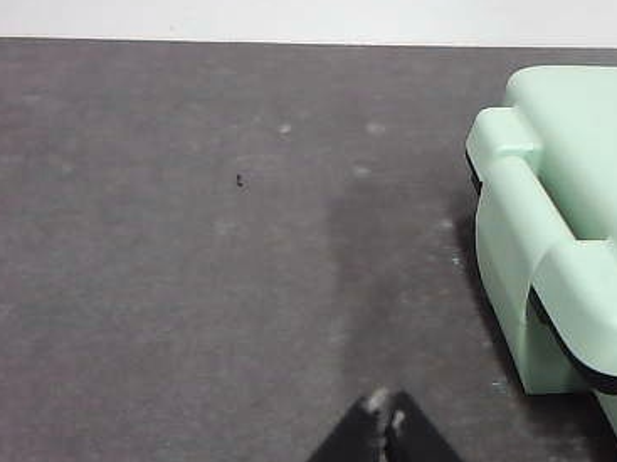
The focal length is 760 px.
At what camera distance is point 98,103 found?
57.1 cm

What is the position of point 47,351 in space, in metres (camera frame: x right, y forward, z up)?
(-0.108, 0.331, -0.050)

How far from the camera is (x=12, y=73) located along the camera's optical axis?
2.040 feet

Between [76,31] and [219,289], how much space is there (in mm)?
419

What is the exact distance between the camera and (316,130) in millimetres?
538

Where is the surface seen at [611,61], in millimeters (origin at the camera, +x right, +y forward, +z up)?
(280, 688, 158)

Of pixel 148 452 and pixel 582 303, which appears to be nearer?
pixel 582 303

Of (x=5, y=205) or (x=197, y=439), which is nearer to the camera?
(x=197, y=439)

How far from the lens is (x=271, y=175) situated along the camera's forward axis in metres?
0.474

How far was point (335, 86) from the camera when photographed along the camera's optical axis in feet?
2.001

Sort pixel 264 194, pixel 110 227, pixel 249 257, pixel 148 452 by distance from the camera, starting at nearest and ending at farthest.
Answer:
1. pixel 148 452
2. pixel 249 257
3. pixel 110 227
4. pixel 264 194

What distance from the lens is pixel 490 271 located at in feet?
1.087

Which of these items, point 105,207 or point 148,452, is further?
point 105,207

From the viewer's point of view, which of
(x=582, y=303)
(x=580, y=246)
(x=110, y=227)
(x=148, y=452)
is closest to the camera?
(x=582, y=303)

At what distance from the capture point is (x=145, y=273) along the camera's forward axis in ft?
1.254

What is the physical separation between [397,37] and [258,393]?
488 millimetres

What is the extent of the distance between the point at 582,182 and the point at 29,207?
0.298 meters

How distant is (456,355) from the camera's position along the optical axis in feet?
1.070

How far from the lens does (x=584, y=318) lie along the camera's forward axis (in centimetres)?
23.0

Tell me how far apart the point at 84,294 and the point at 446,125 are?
0.291 m

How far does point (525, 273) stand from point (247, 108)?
0.337m

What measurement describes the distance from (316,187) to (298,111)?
0.121 meters

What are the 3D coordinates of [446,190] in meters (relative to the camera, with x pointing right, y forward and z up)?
(0.084, 0.460, 0.025)
